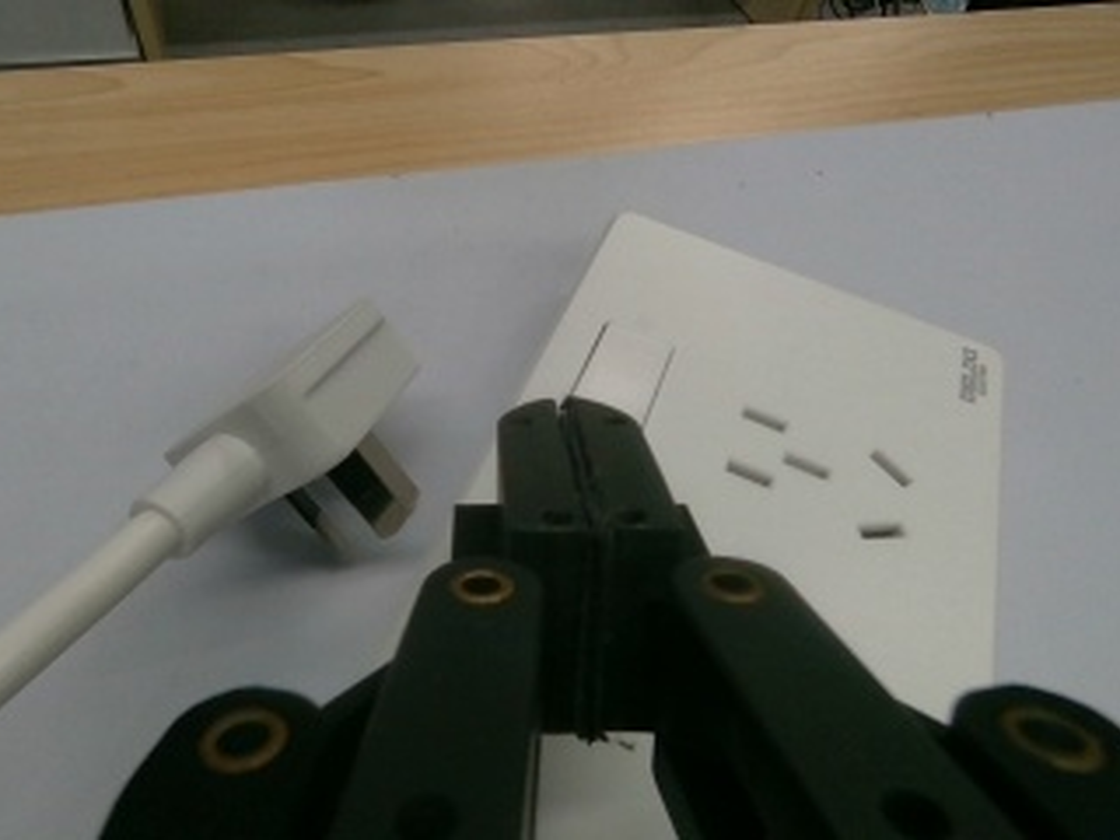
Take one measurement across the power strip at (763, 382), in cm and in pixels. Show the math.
Real size: about 9.0 cm
Opposite edges: (598, 253), (995, 563)
Size in the image = sqrt((995 - 598)^2 + (563 - 253)^2) = 504 px
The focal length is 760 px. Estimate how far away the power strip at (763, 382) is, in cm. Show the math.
Depth = focal length * real size / size in the image = 760 * 9.0 / 504 = 13.6 cm
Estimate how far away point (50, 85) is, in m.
0.24
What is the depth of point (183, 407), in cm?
15.4
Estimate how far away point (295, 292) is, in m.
0.17
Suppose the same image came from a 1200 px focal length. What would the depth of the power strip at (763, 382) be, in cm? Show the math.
Depth = focal length * real size / size in the image = 1200 * 9.0 / 504 = 21.4 cm
